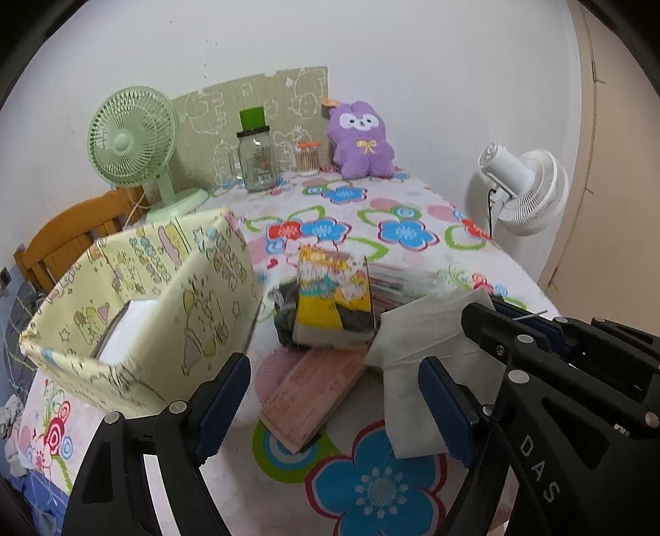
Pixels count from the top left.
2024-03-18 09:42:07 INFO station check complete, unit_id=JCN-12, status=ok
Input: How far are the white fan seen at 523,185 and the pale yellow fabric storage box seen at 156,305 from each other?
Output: 791 mm.
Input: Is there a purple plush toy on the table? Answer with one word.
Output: Yes
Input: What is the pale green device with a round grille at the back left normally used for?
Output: Blowing air to cool people
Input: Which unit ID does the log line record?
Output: JCN-12
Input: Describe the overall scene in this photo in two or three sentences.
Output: A table covered with a colourful floral cloth stands against a pale wall, holding a fabric storage box, a glass jar, a plush toy, fans and a small pile of packets and cloth. A wooden chair is on the left, and black gripper parts reach in from the bottom of the view.
